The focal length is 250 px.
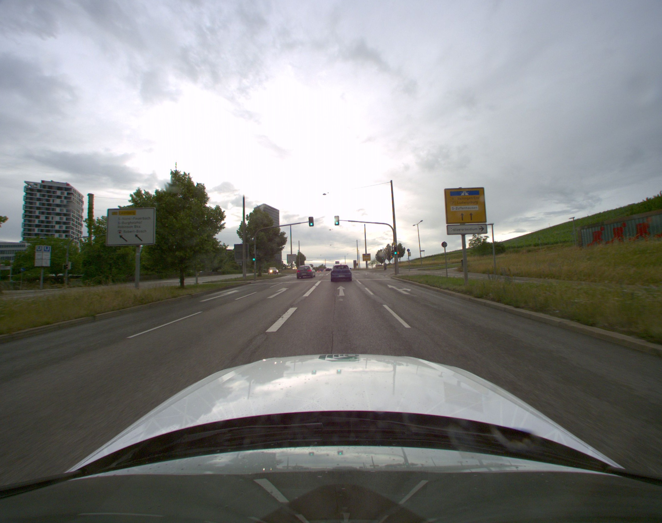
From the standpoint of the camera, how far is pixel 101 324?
7.47 metres

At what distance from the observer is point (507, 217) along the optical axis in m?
11.7

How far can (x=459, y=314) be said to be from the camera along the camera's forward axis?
684cm

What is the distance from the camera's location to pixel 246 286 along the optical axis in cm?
2040

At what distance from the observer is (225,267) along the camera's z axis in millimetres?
72136

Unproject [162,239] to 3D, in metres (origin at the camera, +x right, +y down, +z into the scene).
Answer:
(-11.26, -1.30, 16.12)

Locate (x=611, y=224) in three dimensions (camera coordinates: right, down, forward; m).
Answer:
(25.47, -3.22, 22.85)

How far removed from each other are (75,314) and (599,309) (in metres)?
14.5

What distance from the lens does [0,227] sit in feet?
73.2

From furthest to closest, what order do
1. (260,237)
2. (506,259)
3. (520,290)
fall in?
(260,237), (506,259), (520,290)

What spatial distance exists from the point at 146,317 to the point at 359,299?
7.55m

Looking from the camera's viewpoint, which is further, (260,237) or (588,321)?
(260,237)

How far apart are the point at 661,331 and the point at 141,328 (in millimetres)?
10933

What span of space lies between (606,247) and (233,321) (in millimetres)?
23062

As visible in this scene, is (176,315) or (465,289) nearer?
(176,315)

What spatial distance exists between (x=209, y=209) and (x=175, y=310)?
424 inches

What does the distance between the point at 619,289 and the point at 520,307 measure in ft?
6.80

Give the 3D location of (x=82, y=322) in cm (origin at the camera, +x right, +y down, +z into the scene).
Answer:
(-800, 194, 783)

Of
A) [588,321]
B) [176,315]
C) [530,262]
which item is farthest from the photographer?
[530,262]

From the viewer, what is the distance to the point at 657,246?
12861 millimetres

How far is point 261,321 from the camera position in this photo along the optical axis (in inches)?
265

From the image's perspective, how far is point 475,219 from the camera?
12.3 meters

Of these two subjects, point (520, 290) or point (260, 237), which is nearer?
point (520, 290)
